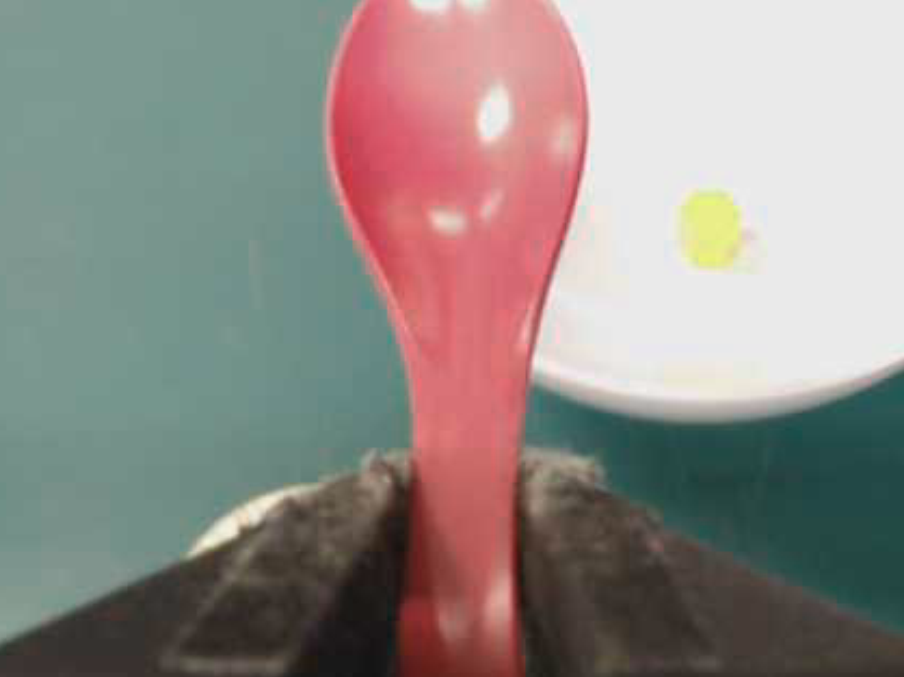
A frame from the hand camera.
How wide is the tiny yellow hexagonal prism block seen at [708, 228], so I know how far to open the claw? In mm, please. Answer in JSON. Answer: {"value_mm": 15}
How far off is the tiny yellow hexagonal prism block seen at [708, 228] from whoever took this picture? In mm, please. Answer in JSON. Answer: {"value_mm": 336}
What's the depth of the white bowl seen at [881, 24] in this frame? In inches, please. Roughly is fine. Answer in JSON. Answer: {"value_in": 13}
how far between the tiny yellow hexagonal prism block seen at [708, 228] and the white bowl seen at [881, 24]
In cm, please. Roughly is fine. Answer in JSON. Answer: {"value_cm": 6}
